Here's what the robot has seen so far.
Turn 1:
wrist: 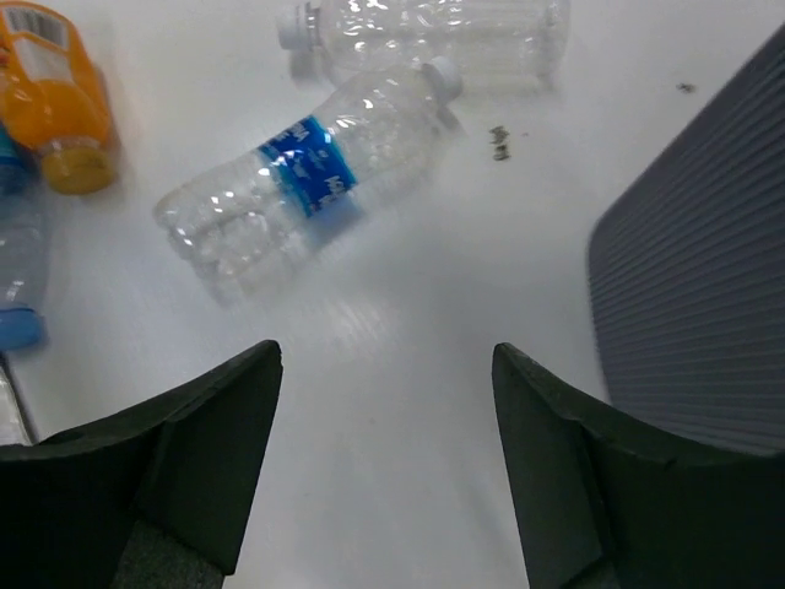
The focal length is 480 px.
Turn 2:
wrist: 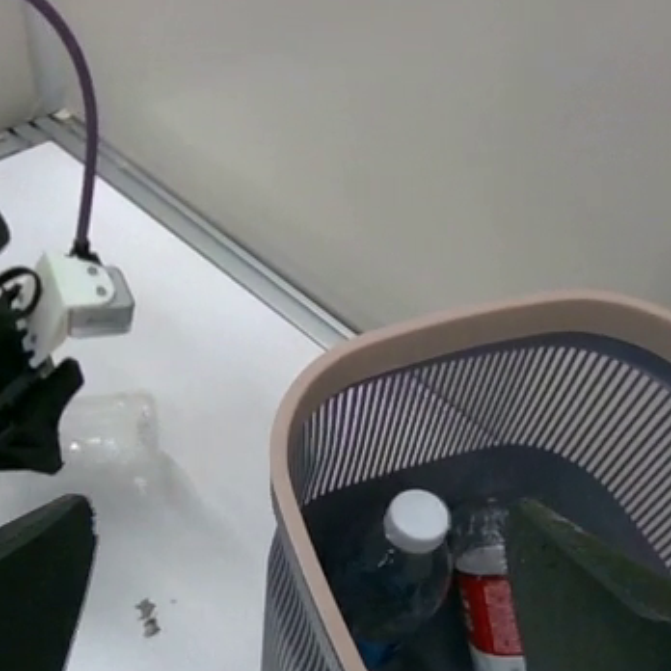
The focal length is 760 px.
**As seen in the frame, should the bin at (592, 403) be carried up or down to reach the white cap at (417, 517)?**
Down.

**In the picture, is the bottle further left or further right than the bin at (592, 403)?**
Left.

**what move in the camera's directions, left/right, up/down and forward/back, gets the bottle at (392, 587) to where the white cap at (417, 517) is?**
Right by 1.2 centimeters, up by 3.9 centimeters, back by 1.4 centimeters.

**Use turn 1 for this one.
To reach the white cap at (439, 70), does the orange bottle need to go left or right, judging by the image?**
Right.

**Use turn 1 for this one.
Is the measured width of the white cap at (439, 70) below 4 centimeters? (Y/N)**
Y.

